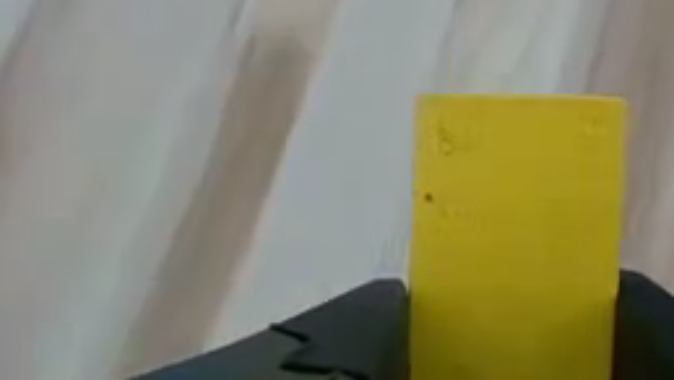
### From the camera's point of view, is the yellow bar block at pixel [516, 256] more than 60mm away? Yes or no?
Yes.

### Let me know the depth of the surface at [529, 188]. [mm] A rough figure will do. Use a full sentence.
In this image, the depth of the surface at [529, 188] is roughly 100mm.

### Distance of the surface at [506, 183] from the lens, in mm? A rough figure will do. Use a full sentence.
The surface at [506, 183] appears at a camera distance of 101mm.

